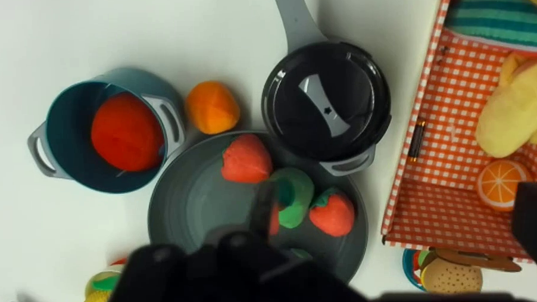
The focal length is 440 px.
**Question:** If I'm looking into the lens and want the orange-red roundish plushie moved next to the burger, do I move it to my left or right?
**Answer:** Left.

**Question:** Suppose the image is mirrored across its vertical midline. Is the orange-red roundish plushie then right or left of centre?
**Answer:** Right.

